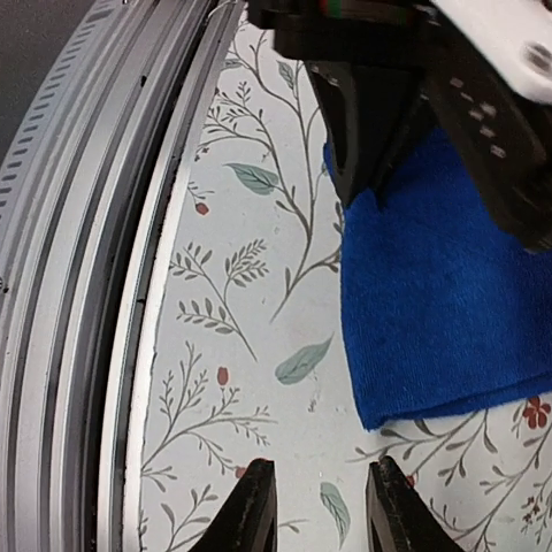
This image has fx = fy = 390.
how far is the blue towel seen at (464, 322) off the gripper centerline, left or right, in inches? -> 2.5 in right
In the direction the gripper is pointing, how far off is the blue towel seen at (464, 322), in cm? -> 7.4 cm
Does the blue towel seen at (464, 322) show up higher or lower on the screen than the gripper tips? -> higher
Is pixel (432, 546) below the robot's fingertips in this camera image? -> yes
